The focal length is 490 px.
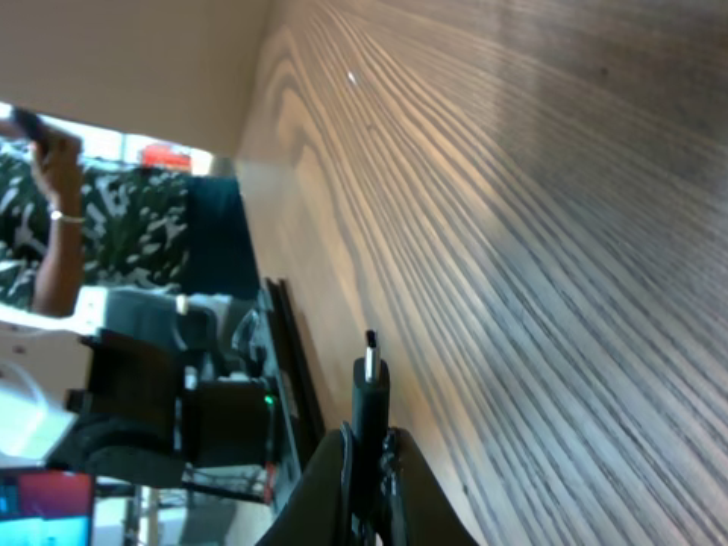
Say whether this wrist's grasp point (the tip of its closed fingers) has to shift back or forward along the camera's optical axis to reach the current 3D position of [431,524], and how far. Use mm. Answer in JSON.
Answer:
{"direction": "back", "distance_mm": 35}

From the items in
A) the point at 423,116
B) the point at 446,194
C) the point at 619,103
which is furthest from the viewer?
the point at 423,116

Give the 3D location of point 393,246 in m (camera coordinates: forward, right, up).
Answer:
(0.287, 0.017, 0.015)

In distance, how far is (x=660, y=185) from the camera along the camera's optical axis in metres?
0.143

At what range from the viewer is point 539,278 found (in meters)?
0.182

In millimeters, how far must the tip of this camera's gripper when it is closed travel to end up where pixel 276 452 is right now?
270

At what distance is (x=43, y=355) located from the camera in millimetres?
288

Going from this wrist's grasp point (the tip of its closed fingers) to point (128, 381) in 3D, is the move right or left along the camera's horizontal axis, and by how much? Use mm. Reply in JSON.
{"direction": "left", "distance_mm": 151}

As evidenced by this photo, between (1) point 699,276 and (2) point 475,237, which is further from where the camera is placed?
(2) point 475,237

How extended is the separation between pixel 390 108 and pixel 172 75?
1.689 feet

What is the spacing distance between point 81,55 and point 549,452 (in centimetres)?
74.4

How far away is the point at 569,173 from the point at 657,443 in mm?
92

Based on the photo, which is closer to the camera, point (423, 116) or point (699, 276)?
point (699, 276)

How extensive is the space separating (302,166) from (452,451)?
1.042 ft

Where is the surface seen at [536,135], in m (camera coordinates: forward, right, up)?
(0.192, 0.068, 0.054)

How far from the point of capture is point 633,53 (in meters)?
0.156

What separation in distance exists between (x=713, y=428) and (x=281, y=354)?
30.9 cm

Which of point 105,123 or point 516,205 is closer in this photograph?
point 516,205

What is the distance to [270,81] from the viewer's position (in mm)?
627

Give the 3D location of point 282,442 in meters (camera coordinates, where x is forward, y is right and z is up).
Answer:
(0.339, -0.056, -0.117)

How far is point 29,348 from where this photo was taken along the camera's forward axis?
0.286 metres

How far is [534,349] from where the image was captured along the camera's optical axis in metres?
0.181

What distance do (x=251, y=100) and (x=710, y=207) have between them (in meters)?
0.695

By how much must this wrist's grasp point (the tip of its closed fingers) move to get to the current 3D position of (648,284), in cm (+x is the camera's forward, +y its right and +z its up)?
(4.8, 8.3, 3.1)

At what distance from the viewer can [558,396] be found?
169 millimetres

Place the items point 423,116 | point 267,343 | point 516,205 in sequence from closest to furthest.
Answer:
1. point 516,205
2. point 423,116
3. point 267,343

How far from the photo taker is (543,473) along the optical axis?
170mm
